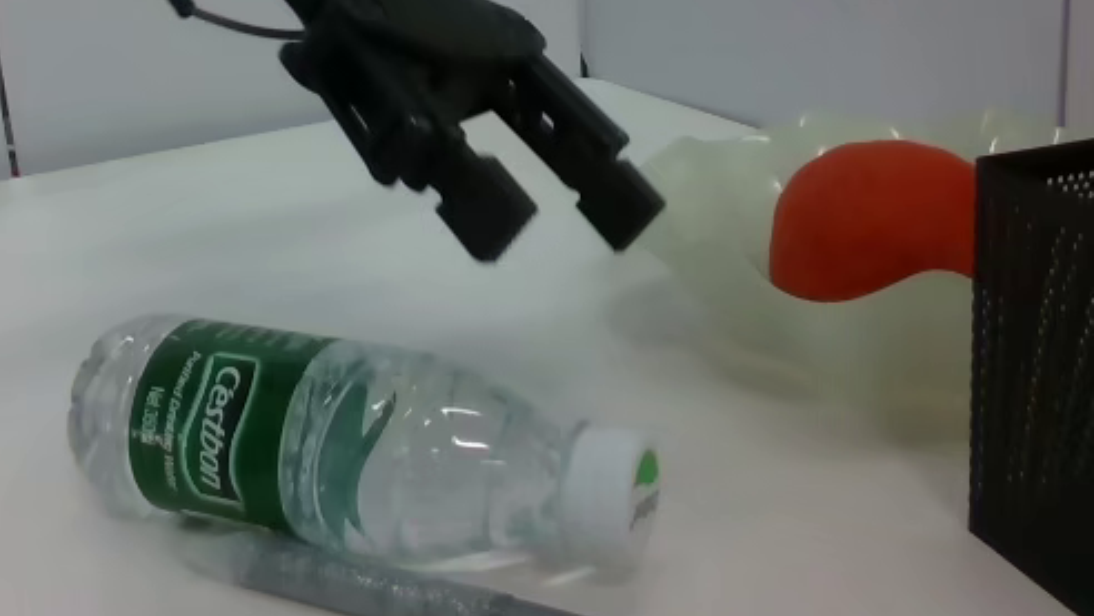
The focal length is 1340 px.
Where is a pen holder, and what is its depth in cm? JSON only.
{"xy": [1032, 372], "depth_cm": 34.0}
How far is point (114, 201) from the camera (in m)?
0.772
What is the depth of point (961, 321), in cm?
42.1
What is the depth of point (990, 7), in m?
0.632
